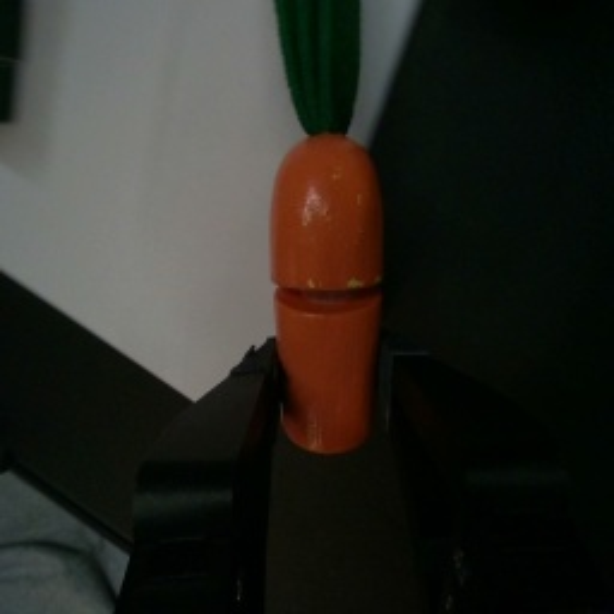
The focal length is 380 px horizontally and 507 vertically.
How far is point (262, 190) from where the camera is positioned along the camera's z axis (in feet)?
0.529

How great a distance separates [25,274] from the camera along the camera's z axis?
0.657 ft

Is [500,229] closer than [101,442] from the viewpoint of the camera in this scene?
Yes

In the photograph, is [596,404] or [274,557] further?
[274,557]

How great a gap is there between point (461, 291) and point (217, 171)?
111 millimetres

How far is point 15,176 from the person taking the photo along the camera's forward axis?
18.7 centimetres

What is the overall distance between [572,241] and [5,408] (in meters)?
0.302

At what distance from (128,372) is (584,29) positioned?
0.741ft

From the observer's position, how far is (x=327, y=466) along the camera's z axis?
192mm

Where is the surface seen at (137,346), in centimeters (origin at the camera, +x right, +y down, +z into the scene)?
(-8.9, 1.6, 19.5)

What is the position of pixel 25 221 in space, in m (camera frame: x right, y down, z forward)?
(-0.146, -0.032, 0.192)

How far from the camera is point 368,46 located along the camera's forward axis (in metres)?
0.141

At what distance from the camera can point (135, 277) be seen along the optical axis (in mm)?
186

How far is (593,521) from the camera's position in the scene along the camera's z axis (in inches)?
6.47

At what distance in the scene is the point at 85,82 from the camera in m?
0.168

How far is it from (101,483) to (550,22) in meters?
0.275

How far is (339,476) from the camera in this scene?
0.192 m

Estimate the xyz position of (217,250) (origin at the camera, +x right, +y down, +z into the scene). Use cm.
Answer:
(-4.2, -1.9, 17.3)

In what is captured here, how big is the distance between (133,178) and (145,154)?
0.037 feet

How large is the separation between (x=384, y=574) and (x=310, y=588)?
0.045m

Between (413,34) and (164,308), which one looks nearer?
(413,34)
